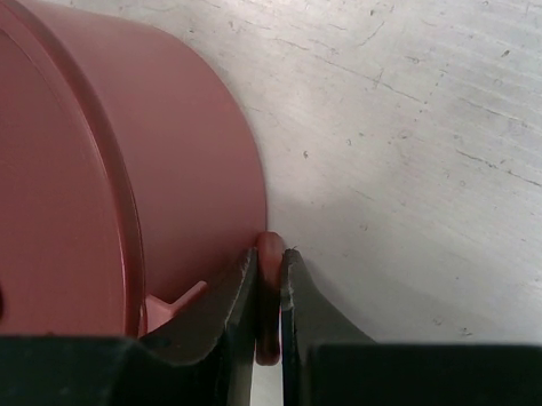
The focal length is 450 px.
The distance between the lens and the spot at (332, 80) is 15 centimeters.
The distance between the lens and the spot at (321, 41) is 15 centimeters.
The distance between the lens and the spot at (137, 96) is 12 centimeters.
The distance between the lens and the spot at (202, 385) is 6 centimeters.
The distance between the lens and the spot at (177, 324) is 9 centimeters.
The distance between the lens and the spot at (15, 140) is 13 centimeters.
